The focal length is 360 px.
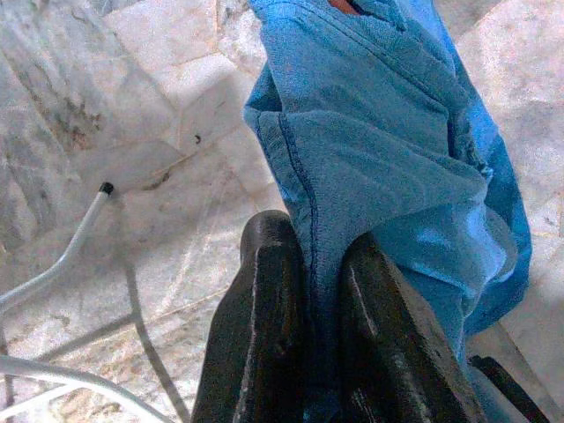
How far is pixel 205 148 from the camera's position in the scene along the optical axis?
0.815m

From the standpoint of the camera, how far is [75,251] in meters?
0.762

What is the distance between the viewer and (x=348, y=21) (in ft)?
0.393

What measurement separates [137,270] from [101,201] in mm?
191

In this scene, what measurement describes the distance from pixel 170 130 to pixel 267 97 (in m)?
0.801

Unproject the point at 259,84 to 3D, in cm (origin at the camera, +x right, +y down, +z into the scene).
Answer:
(-0.8, -4.2, 11.7)

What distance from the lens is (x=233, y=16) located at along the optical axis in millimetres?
837

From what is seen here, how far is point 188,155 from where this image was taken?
0.827 m

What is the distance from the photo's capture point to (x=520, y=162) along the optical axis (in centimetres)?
62.6

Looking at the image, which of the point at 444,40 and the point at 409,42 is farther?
the point at 444,40

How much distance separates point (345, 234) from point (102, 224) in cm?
92.5

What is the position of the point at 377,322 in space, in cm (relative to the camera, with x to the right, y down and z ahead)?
(1.6, 1.8, 5.8)

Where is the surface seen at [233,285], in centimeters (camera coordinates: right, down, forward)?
(-0.9, 1.3, 6.4)

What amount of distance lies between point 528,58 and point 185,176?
0.731m

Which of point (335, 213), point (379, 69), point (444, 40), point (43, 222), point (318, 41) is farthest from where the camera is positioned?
point (43, 222)

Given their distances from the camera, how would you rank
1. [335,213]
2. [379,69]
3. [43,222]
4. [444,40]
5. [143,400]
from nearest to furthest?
[335,213]
[379,69]
[444,40]
[143,400]
[43,222]

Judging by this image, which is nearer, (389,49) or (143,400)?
(389,49)

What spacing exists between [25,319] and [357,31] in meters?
1.102

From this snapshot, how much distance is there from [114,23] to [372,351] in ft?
3.731

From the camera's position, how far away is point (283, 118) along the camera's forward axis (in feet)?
0.272

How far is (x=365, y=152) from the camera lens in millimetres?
92

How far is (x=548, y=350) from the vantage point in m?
0.584

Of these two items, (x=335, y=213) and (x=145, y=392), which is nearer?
(x=335, y=213)
